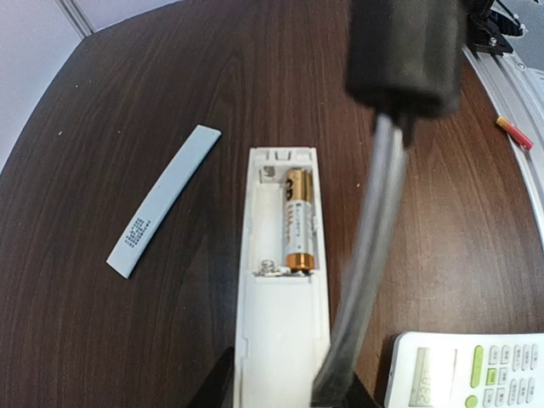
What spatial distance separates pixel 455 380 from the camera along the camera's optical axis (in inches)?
5.03

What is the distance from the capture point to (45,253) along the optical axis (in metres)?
0.234

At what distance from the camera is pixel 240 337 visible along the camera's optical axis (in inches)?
3.16

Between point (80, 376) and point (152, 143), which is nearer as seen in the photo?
point (80, 376)

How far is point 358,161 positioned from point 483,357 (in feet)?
0.551

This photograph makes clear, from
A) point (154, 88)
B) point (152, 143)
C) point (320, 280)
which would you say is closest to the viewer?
point (320, 280)

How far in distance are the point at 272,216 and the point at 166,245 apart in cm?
13.8

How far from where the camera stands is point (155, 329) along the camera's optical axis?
18.7 cm

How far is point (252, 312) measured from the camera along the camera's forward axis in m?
0.085

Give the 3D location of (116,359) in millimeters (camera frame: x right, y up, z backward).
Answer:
(-128, -116, -180)

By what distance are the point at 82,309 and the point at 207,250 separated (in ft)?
0.442

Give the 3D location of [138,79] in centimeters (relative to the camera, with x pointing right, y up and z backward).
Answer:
(-18.9, 17.8, -32.5)

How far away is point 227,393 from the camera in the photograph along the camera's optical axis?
70 millimetres

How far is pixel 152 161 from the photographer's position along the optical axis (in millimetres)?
254

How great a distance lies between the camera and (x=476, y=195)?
0.188 metres

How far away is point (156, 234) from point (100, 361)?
0.394 ft

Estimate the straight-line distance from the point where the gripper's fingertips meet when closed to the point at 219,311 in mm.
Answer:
103

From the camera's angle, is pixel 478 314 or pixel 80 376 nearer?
pixel 478 314

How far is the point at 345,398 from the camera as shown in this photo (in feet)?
0.208

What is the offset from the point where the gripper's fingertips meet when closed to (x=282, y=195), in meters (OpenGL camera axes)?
(0.000, 0.059, -0.021)

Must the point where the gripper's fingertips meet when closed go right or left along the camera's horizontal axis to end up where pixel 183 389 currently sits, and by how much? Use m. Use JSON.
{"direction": "left", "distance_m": 0.068}

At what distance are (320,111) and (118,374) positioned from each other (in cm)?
28.0

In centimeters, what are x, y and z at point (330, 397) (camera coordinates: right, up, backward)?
(1.4, -5.1, -6.7)

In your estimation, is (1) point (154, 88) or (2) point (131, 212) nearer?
(2) point (131, 212)

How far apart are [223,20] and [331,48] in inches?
7.38

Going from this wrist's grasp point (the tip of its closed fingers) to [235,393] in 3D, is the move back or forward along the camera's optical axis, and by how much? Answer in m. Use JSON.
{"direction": "back", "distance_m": 0.022}

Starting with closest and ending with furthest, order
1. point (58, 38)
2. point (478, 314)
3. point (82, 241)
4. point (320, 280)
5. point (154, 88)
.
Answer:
1. point (320, 280)
2. point (478, 314)
3. point (82, 241)
4. point (154, 88)
5. point (58, 38)
